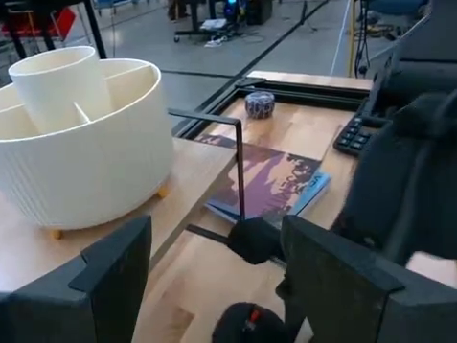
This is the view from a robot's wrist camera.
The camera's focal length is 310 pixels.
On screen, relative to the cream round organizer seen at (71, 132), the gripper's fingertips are lower.
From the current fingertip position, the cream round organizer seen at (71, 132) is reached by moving 8cm to the left, 2cm up and 8cm forward.
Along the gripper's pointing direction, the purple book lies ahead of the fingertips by 31cm.
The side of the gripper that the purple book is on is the right.
